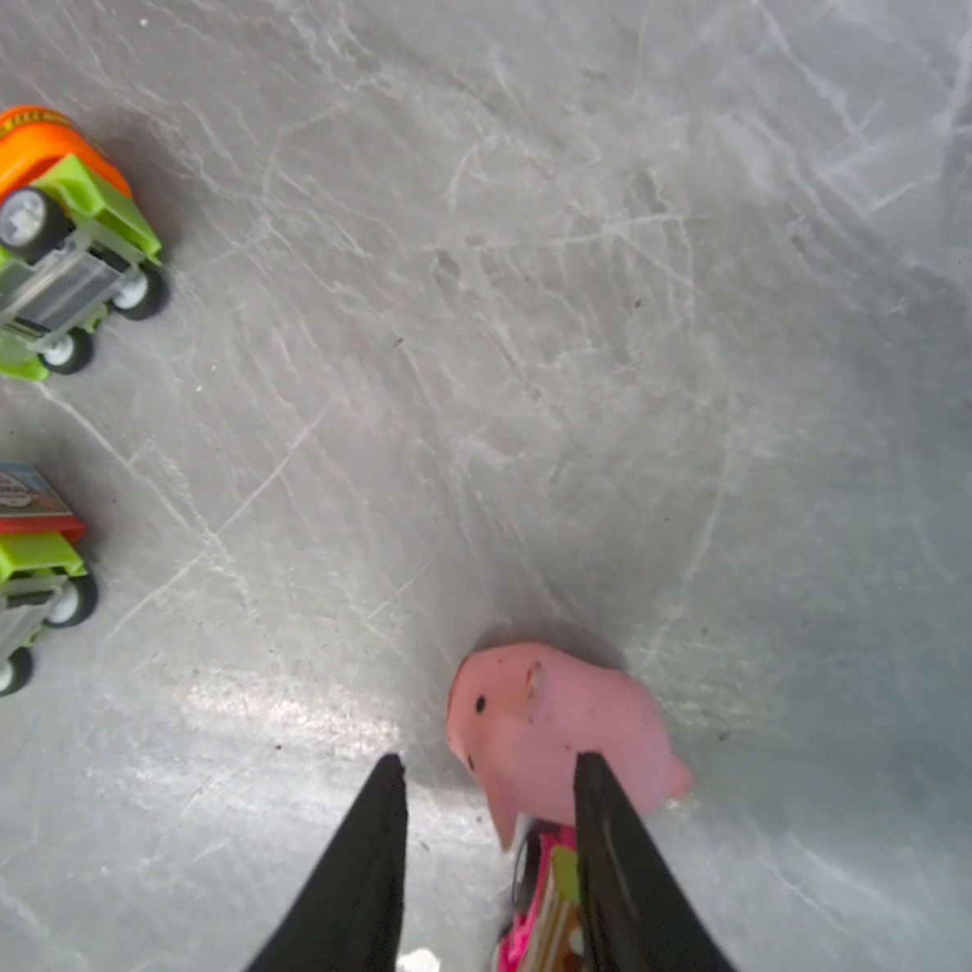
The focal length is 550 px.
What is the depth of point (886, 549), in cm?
12.8
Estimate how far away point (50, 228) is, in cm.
10.5
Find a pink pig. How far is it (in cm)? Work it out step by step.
Location: (538, 706)
Edge pixels: (460, 758), (659, 709)
Span in the image = √((659 − 460)² + (758 − 709)²) = 205 px
True span ≈ 4.3 cm
Distance = focal length × true span ÷ span in the image = 550 × 4.3 ÷ 205 = 11.5 cm
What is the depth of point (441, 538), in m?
0.132
